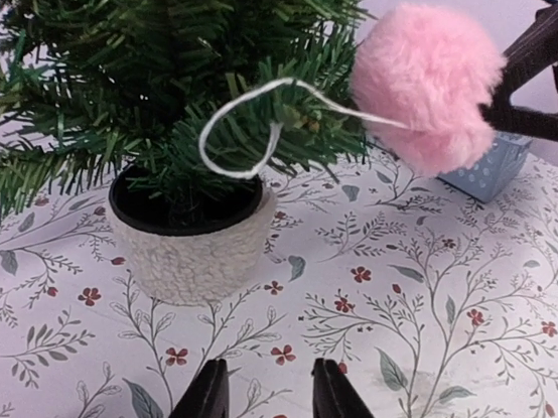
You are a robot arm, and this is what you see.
### my fingertips and the basket at (481, 181): how far apart? Answer in m. Answer in JSON.
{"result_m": 0.359}

### Still short of the white pot at (202, 269) after the jaws advance 0.2 meters straight ahead? Answer in JSON.
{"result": false}

### In which direction and by how much should the end effector translate sideways to align with the white pot at (202, 269)? Answer in m. Answer in JSON. Positive means right.
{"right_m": -0.039}

